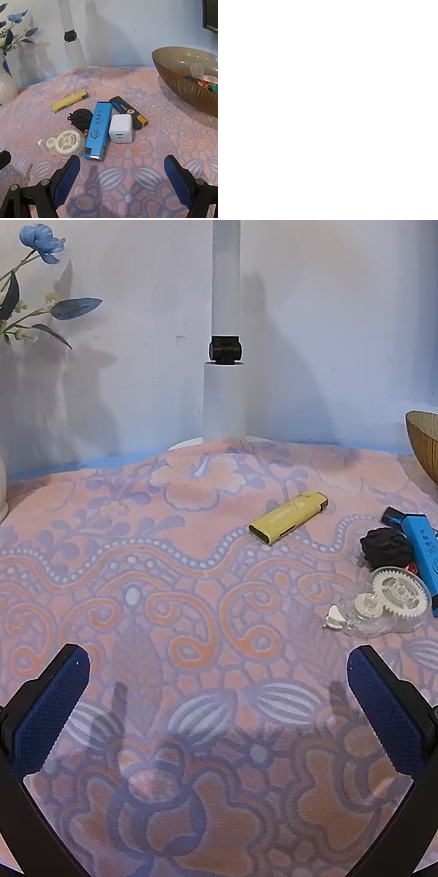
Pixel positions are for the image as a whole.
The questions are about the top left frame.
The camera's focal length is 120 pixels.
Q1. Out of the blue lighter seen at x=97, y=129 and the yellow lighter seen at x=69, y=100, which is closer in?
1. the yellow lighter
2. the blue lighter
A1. 2. the blue lighter

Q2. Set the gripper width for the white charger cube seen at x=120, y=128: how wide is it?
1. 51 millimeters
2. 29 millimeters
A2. 2. 29 millimeters

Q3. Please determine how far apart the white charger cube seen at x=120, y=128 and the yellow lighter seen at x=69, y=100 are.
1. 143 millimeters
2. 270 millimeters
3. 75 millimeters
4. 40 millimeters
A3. 1. 143 millimeters

